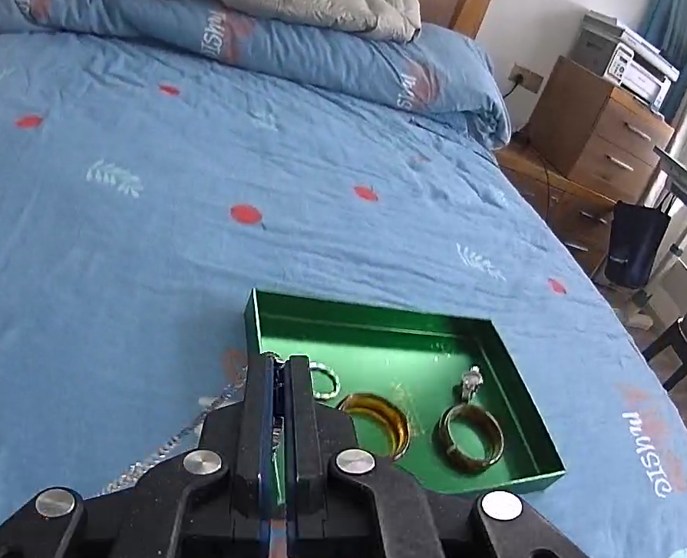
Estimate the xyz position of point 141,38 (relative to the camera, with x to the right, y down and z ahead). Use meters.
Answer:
(-0.497, -0.606, 1.003)

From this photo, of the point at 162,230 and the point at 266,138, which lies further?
the point at 266,138

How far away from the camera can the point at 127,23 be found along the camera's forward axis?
95.0cm

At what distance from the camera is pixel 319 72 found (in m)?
1.13

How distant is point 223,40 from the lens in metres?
1.03

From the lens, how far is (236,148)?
74.1 cm

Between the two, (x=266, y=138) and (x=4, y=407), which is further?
(x=266, y=138)

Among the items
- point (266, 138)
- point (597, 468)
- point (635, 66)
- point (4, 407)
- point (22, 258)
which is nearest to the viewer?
point (4, 407)

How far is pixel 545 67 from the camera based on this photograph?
5.866 ft

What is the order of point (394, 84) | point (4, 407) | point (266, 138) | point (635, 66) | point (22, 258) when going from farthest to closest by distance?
point (635, 66) → point (394, 84) → point (266, 138) → point (22, 258) → point (4, 407)

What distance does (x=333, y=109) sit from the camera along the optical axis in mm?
1072

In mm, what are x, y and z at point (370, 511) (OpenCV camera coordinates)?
(6, 39, 73)

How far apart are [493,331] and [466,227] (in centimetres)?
33.2

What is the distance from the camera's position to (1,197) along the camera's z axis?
1.452 feet

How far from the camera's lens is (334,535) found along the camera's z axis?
0.07 metres

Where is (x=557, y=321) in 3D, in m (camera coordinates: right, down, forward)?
(0.346, 0.073, 0.707)

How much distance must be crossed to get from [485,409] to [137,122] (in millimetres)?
662

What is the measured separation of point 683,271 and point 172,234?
2.06 meters

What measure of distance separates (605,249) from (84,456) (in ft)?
7.25

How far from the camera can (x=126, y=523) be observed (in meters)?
0.06

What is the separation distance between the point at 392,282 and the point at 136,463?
0.40 metres

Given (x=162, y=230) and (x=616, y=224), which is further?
(x=616, y=224)

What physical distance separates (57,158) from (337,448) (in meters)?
0.62
